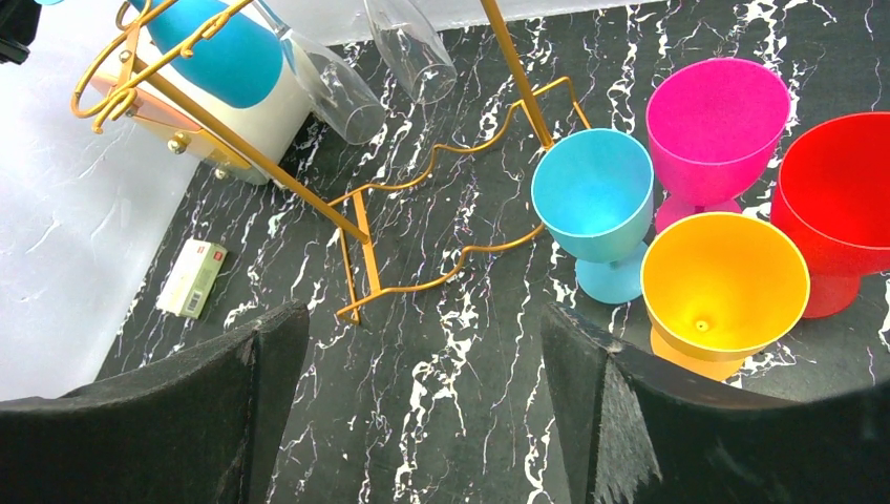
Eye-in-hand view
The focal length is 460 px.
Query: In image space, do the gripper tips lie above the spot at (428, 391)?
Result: Yes.
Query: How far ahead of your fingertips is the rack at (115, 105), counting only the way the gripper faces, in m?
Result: Roughly 0.179 metres.
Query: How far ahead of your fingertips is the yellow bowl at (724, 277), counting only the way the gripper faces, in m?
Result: Roughly 0.107 metres.
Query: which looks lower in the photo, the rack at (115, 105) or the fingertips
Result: The fingertips.
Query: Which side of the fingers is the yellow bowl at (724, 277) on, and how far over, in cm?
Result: Right: 20.5 centimetres.
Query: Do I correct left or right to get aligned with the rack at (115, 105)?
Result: Left.
